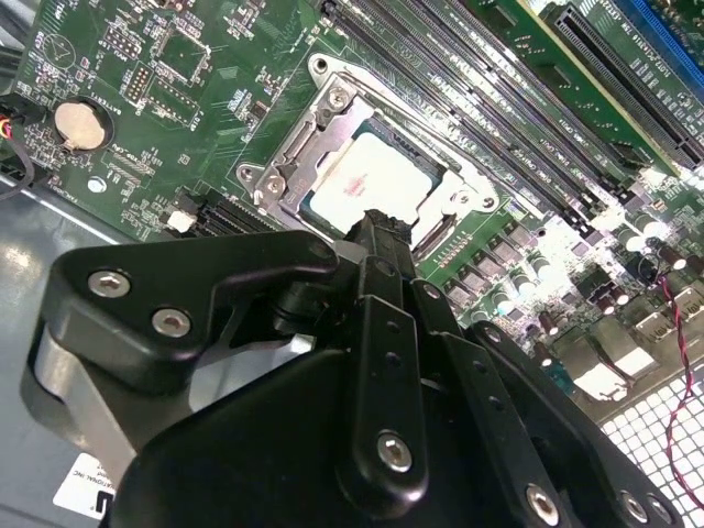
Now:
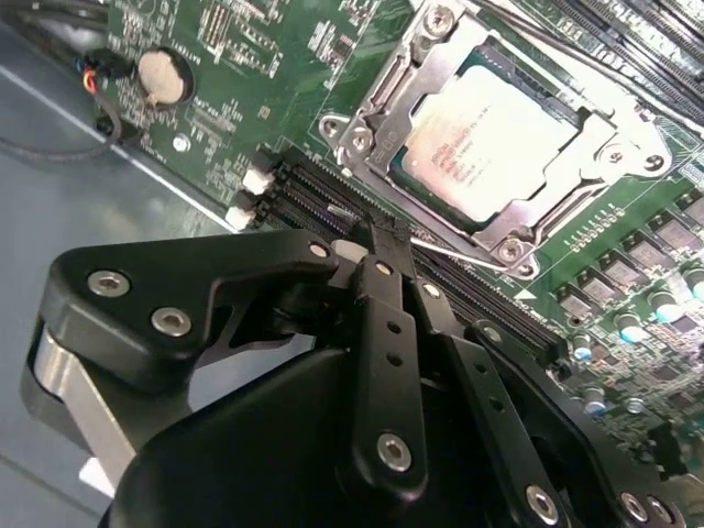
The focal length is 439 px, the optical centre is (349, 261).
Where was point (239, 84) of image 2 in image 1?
[159, 134]
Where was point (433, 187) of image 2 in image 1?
[335, 222]
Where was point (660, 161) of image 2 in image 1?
[492, 201]
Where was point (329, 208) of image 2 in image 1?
hidden
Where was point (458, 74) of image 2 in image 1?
[353, 138]
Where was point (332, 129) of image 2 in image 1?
[248, 175]
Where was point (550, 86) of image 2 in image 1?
[418, 148]
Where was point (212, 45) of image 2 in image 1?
[134, 100]
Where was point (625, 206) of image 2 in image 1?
[472, 232]
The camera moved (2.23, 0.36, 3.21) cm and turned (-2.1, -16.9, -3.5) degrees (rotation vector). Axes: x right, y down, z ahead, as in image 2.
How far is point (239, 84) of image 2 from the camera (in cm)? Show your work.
Match in image 1: (159, 134)
Lens distortion: small
Corrected for the turn = (159, 134) rotated by (2.1, 16.9, 3.5) degrees = (305, 120)
Disparity in x = 305 - 239 = 66 px
Pixels from centre = 305 - 349 = -44 px
Depth = (focal length * move right - pixels from centre * move ahead) / disparity = (439 * 2.23 - (-44) * 3.21) / 66 = (978.97 - (-141.24)) / 66 = 1120.21 / 66 = 17.0 cm
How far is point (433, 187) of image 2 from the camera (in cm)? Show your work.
Match in image 1: (335, 222)
Lens distortion: small
Corrected for the turn = (335, 222) rotated by (2.1, 16.9, 3.5) degrees = (470, 207)
Disparity in x = 470 - 433 = 37 px
Pixels from centre = 470 - 349 = 121 px
Depth = (focal length * move right - pixels from centre * move ahead) / disparity = (439 * 2.23 - 121 * 3.21) / 37 = (978.97 - 388.41) / 37 = 590.56 / 37 = 16.0 cm
